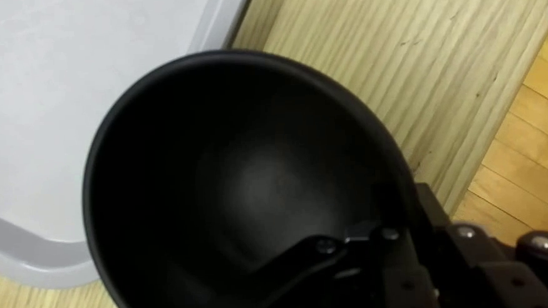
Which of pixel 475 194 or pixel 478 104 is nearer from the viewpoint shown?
pixel 478 104

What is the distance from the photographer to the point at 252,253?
209mm

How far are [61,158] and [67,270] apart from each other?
0.058 metres

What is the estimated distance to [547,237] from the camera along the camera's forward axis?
11.5cm

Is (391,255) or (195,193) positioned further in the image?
(195,193)

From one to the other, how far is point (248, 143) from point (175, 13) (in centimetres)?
8.0

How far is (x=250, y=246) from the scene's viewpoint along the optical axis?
0.209 meters

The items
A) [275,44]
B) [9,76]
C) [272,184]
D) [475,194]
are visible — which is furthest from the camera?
[475,194]

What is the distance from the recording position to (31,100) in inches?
9.85

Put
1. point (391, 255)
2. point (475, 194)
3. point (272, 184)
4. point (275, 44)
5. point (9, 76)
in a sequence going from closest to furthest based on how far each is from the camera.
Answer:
point (391, 255), point (272, 184), point (275, 44), point (9, 76), point (475, 194)

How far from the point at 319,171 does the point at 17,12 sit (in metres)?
0.174

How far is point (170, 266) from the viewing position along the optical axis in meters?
0.197

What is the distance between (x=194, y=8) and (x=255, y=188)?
0.095m

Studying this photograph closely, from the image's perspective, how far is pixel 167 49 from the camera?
23.5 centimetres

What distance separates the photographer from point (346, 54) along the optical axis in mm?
224

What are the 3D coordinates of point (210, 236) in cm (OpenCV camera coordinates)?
(-2.8, 3.7, 20.7)

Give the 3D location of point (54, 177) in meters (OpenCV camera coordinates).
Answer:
(-0.114, 0.013, 0.253)

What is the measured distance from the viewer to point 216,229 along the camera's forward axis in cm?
20.8

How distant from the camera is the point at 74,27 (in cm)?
24.2

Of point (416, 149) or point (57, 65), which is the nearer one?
point (416, 149)

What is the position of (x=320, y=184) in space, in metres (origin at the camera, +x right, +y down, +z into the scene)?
(0.021, 0.013, 0.199)

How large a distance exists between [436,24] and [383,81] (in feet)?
0.121

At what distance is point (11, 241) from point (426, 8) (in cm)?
24.3
